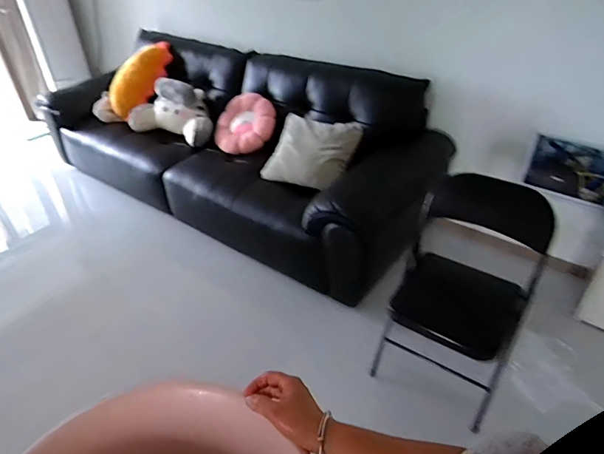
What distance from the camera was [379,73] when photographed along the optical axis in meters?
1.978

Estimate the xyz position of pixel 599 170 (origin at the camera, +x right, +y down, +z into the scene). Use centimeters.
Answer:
(130.0, -24.7, 184.9)

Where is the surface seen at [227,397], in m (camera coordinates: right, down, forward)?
(-0.105, 0.237, 0.590)

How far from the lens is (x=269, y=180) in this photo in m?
2.156

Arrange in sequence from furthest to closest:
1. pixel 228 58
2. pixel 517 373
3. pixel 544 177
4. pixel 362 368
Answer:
pixel 228 58 > pixel 544 177 > pixel 362 368 > pixel 517 373

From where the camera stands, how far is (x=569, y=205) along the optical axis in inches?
72.96

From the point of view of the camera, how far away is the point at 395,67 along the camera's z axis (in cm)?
220.6

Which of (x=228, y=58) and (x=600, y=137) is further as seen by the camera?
(x=228, y=58)

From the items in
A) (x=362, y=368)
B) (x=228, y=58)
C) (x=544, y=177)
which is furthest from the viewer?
(x=228, y=58)

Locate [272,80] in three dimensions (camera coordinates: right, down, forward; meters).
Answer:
(-0.164, -0.819, 2.374)

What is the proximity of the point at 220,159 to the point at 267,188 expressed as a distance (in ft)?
1.392

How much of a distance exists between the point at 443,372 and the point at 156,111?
2.194 m

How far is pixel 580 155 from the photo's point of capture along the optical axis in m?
1.869

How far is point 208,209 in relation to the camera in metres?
2.210

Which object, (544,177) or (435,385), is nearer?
(435,385)

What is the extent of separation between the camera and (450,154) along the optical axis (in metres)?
2.164

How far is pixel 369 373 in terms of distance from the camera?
5.605ft

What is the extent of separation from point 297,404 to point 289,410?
0.49 inches

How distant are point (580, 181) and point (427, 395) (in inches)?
46.35

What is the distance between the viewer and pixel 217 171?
235.2cm

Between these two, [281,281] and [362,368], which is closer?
[362,368]

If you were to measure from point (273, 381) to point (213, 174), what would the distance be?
1909 mm

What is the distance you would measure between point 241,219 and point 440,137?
3.531ft
